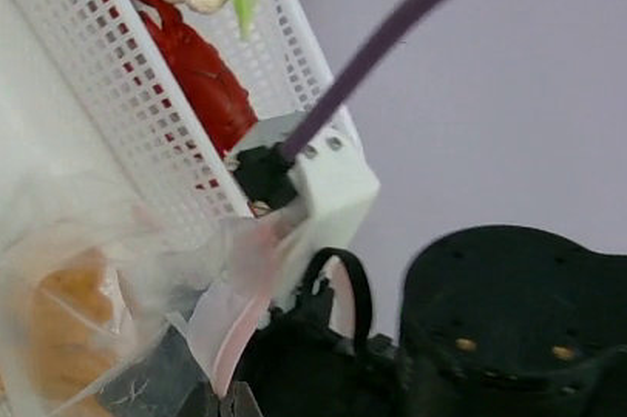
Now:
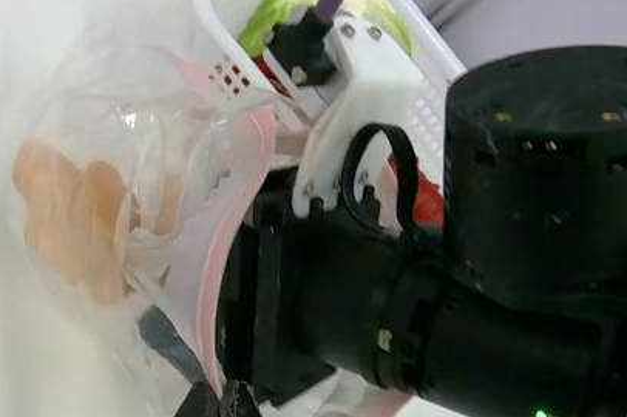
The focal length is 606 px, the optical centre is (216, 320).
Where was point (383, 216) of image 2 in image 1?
moved
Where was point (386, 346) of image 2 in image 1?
moved
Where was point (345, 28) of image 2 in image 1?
moved
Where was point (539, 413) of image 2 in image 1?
moved
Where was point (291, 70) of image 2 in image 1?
moved
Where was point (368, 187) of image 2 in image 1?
moved
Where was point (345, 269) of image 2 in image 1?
moved
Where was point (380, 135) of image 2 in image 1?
moved
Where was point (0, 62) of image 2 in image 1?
out of view
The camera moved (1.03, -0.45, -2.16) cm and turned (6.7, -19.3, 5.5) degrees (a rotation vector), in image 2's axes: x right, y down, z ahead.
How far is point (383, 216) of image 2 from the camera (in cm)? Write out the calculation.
Same point in image 1: it moved, so can't triangulate
Depth ≈ 25.8 cm
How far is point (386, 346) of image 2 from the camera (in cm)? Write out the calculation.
Same point in image 1: it moved, so can't triangulate
Depth ≈ 21.2 cm
